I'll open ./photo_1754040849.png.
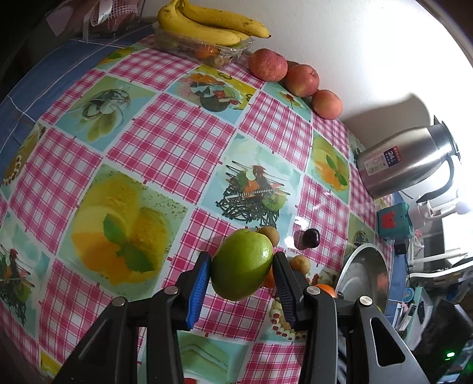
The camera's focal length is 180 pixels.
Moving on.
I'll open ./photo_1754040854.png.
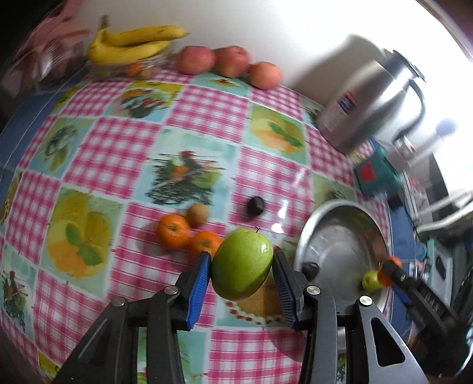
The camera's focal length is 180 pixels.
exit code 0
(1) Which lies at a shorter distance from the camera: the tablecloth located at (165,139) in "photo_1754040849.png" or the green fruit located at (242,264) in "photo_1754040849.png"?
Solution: green fruit
